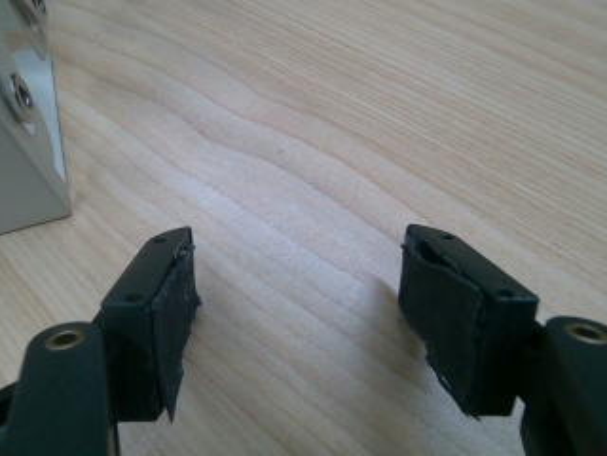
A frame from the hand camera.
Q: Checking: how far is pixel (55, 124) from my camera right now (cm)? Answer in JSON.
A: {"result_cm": 13.1}
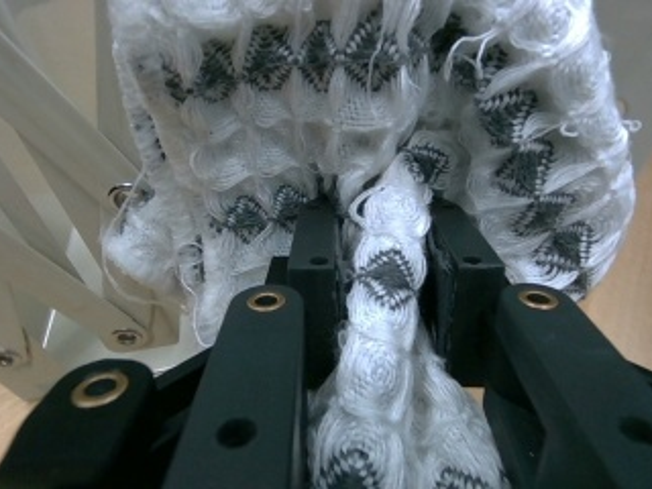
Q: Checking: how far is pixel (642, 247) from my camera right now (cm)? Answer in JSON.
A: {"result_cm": 21.3}
